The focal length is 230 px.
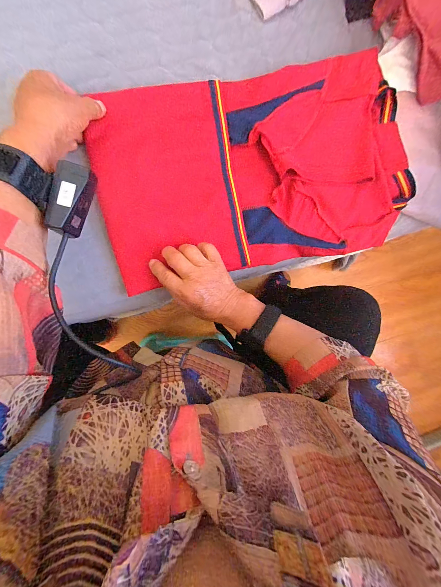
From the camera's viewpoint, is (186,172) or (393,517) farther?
(186,172)

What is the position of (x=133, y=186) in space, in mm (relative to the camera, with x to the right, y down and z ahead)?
(-118, -146, 315)

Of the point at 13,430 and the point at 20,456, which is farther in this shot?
the point at 13,430

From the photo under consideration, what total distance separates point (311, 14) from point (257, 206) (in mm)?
302

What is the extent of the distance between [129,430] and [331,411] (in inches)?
7.60

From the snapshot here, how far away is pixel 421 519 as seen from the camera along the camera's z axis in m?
0.15

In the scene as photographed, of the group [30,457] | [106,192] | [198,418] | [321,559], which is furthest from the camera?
[106,192]

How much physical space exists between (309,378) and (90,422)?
0.24m

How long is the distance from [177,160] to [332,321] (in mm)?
356

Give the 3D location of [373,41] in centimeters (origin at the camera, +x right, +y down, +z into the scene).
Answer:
(23.8, -39.5, 36.2)

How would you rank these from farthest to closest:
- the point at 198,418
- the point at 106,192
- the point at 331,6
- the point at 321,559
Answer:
1. the point at 331,6
2. the point at 106,192
3. the point at 198,418
4. the point at 321,559

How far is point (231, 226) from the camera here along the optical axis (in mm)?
344

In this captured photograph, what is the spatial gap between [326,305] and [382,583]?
12.93 inches

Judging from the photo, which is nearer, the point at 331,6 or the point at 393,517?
the point at 393,517

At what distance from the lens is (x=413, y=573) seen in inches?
5.39

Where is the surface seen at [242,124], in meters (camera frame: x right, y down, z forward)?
(0.032, -0.245, 0.335)

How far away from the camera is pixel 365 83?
0.34m

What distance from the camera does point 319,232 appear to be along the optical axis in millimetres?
370

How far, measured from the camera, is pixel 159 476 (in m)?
0.17

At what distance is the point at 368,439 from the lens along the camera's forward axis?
7.71 inches

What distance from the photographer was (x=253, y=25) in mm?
341

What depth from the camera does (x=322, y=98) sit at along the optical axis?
347 mm

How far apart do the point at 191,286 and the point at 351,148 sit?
0.32m
